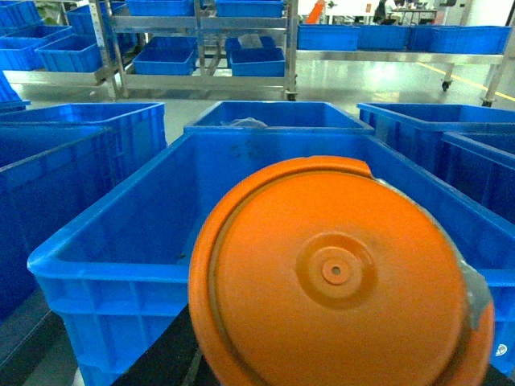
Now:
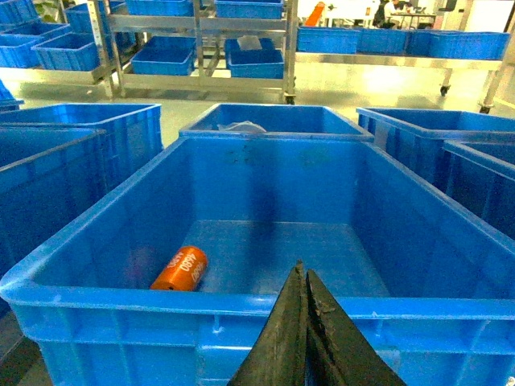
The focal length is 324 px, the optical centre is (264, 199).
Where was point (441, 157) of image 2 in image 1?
[440, 148]
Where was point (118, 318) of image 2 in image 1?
[136, 291]
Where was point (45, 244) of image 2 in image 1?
[65, 227]
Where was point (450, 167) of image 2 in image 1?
[449, 157]
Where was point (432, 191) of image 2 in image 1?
[430, 178]
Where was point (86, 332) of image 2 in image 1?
[107, 304]
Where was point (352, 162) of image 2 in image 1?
[354, 155]
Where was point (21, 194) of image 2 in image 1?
[35, 187]
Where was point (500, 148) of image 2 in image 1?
[499, 138]
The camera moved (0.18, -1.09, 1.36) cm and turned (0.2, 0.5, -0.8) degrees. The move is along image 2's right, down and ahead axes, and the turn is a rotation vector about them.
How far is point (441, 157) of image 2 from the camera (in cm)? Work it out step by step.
Match in image 1: (440, 148)
Lens distortion: small
With the camera's turn undone = (440, 148) rotated by (-0.2, -0.5, 0.8) degrees = (437, 152)
Shift in y = 152 − 157 = -5 px, too small to triangulate
Depth by eye ≈ 57.9 cm
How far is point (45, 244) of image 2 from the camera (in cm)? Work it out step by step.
Match in image 1: (65, 227)
Lens distortion: small
With the camera's turn undone = (65, 227) rotated by (-0.2, -0.5, 0.8) degrees = (61, 225)
Shift in y = 225 − 244 = -19 px
Pixels from centre = 225 − 199 = 26 px
Depth = (focal length × move down − pixels from centre × move ahead) / shift = (324 × (-1.09) − 26 × 1.36) / (-19) = (-353.16 − 35.36) / (-19) = -388.52 / (-19) = 20.4 cm
